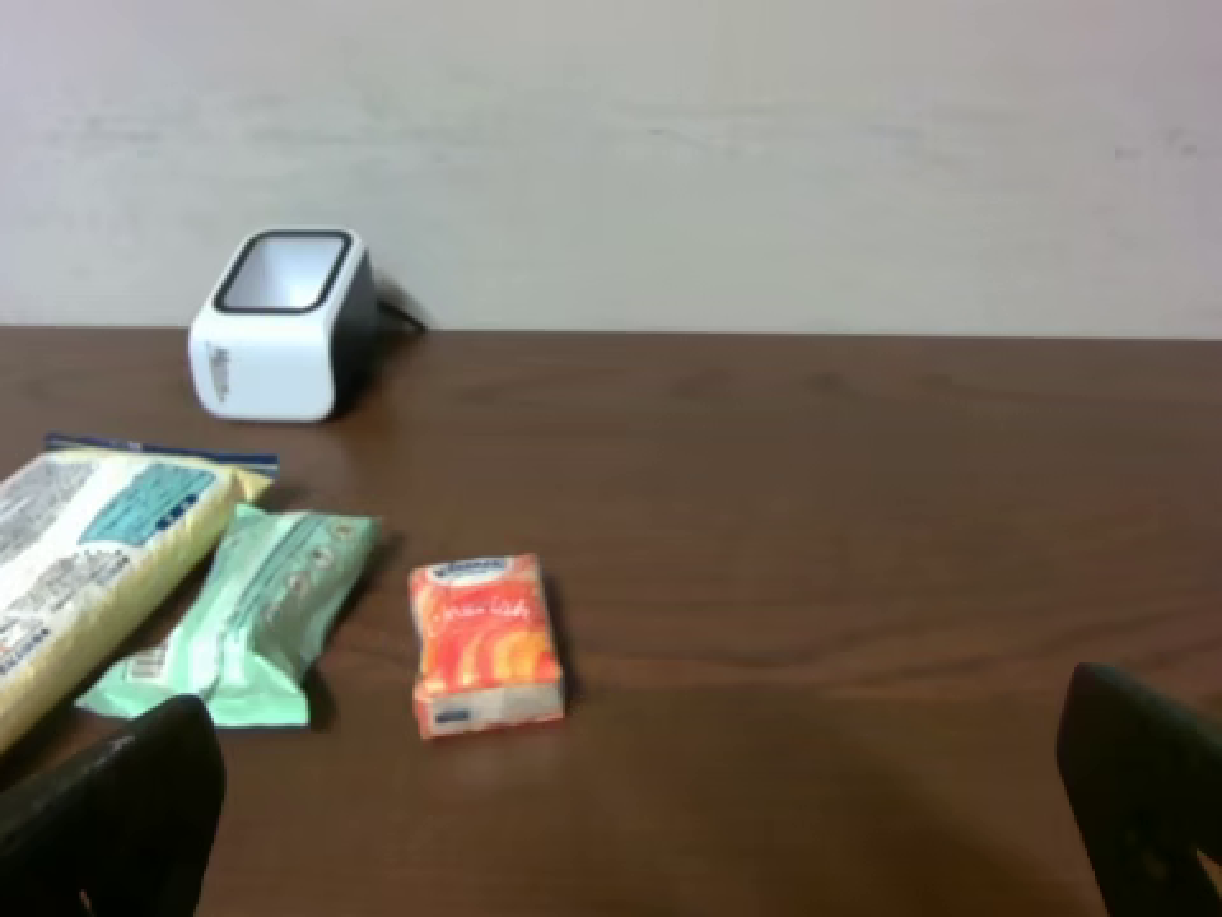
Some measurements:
Pretend the robot grabs the pale green pouch and brings it to the packet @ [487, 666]. Does the gripper carry it left or right in the frame?
a. left
b. right
-> b
In terms of width, is the packet larger than 0.1 m?
a. Yes
b. No
-> b
